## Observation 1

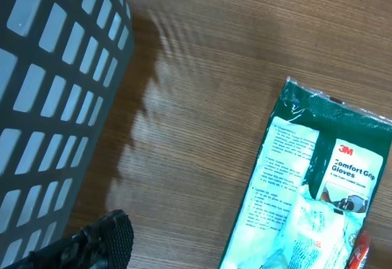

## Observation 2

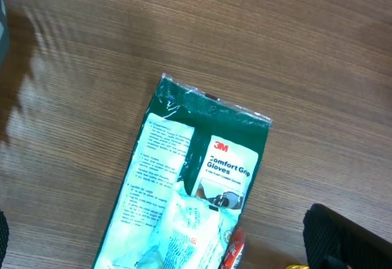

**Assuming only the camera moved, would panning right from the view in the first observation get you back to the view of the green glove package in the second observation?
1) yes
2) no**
1

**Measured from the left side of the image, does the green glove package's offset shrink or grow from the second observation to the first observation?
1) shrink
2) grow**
2

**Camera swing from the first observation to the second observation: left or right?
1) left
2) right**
2

